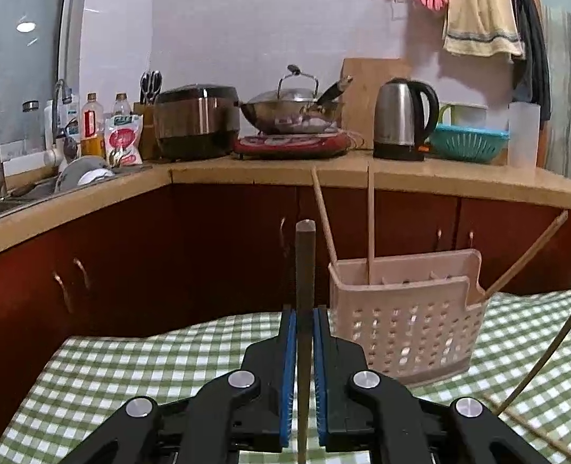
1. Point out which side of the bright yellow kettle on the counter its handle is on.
The kettle on the counter is silver and black rather than bright yellow, and its handle is on the right side.
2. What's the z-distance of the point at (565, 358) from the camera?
31.1cm
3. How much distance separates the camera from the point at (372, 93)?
106.9cm
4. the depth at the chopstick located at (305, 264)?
10.7cm
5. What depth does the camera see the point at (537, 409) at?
25.1cm
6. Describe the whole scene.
A gripper reaches over a surface with a checkered cloth, where a pale pink bin with open handles and several long sticks can be seen. Behind it is a kitchen counter with dark reddish-brown cabinets, holding a kettle, a pan, a cooker, bottles and a teal basket. Towels hang at the upper right.
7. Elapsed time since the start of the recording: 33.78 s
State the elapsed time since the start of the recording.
The elapsed time since the start of the recording is 33.78 s.
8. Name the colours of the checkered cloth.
Green and white
